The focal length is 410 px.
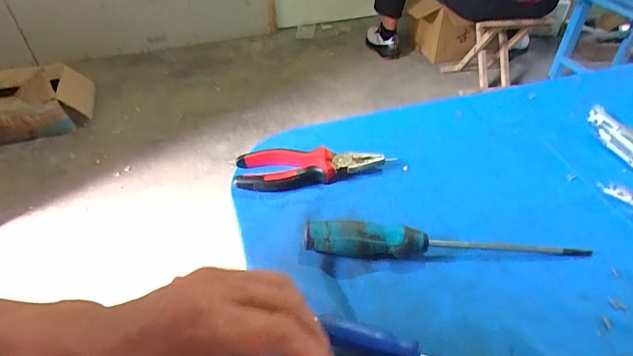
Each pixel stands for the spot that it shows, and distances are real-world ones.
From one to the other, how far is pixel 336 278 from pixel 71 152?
58.53 inches

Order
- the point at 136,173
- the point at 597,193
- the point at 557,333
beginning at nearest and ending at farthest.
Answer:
the point at 557,333, the point at 597,193, the point at 136,173

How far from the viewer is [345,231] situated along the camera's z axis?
351 millimetres

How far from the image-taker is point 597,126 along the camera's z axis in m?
0.495

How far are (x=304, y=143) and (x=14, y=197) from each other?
130.4 cm

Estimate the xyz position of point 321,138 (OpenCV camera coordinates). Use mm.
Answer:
(5, -45, 470)

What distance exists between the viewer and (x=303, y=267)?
1.152 feet

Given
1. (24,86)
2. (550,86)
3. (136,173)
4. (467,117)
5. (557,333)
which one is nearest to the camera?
(557,333)

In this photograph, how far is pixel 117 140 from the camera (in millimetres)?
1664

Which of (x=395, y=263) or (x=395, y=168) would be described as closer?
(x=395, y=263)

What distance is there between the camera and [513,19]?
1.545 m

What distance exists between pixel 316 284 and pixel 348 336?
0.055m

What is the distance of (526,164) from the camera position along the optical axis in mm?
449

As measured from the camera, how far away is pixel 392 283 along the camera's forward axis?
342 millimetres

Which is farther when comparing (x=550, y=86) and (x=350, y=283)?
(x=550, y=86)

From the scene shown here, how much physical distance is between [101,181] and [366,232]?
1.292 metres

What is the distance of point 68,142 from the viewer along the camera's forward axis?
156.5 centimetres

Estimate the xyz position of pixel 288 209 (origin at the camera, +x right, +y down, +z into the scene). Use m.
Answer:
(-0.028, 0.032, 0.409)

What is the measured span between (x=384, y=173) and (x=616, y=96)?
1.148ft

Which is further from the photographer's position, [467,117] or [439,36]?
[439,36]

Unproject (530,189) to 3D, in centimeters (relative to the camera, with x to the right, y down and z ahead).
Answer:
(22.2, 1.2, 42.4)

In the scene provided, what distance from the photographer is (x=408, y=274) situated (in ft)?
1.144

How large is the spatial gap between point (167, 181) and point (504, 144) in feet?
3.992
